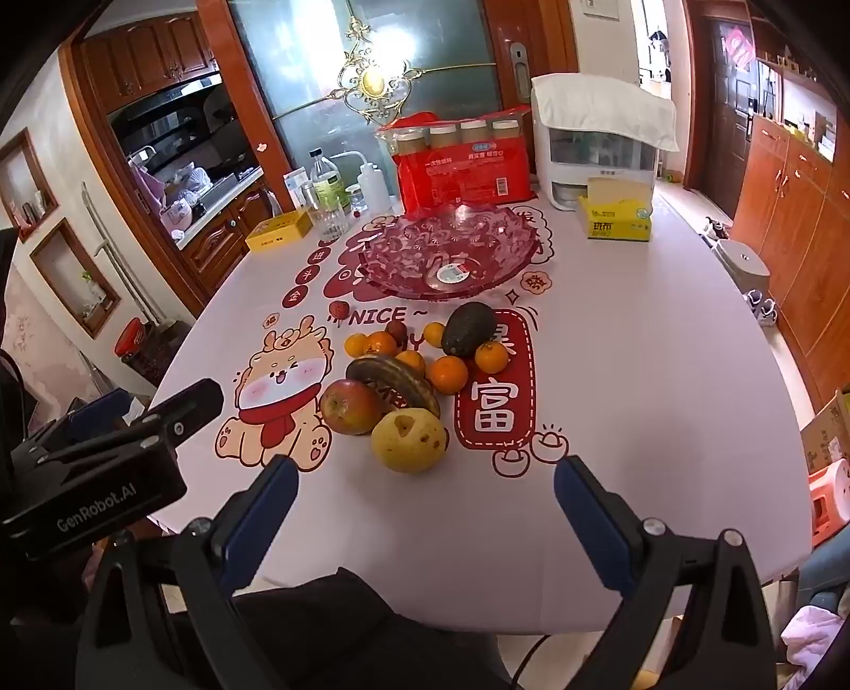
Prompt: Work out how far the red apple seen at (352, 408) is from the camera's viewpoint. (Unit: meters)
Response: 0.342 meters.

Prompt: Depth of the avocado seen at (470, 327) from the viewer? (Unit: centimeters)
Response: Close to 38.0 centimeters.

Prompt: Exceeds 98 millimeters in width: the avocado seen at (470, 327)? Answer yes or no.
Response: no

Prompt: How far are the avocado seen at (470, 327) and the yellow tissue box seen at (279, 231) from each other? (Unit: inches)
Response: About 25.1 inches, straight-line.

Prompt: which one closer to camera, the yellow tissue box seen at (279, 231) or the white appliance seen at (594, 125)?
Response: Looks like the white appliance.

